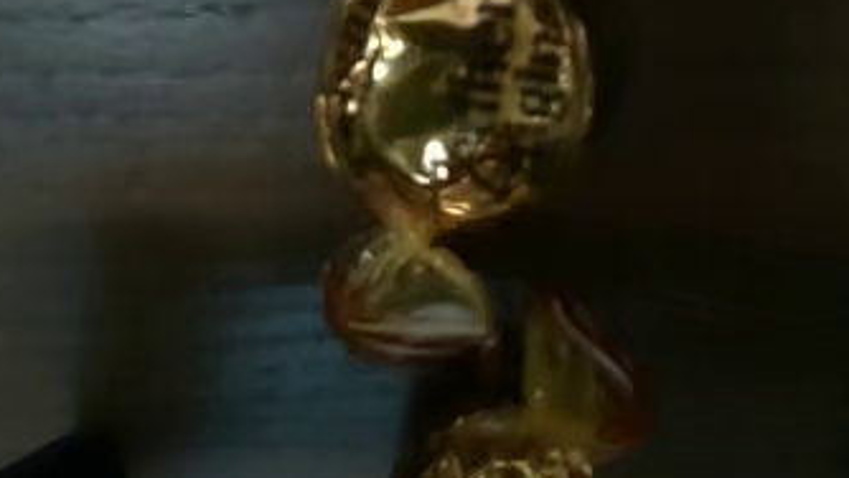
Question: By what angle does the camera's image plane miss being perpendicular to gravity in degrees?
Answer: 28

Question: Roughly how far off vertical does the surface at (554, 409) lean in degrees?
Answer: 65

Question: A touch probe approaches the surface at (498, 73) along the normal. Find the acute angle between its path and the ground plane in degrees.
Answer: 80

